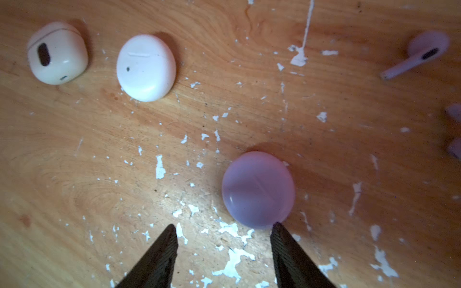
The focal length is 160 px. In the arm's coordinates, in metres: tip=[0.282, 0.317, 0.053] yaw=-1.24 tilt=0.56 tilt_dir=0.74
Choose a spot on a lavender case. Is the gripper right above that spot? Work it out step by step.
Lavender case: at (258, 189)
Spot straight below the gripper: (229, 218)
Error right in the picture ≈ 0.020 m
Error up in the picture ≈ 0.019 m
Picture right, in the arm's axes = (cos(yaw), sin(yaw)) = (cos(-1.24), sin(-1.24)) = (0.325, -0.946)
Picture up, in the arm's axes = (-sin(yaw), cos(yaw)) = (0.946, 0.325)
Move = error right × picture right + error up × picture up = 0.020 × (0.325, -0.946) + 0.019 × (0.946, 0.325) = (0.024, -0.013) m
Goal = tip + move = (0.282, 0.317) + (0.024, -0.013) = (0.306, 0.304) m
Distance to move = √(0.024² + (-0.013)²) = 0.027 m
Lined up (within 0.02 m)? 0.027 ≥ 0.02, so no
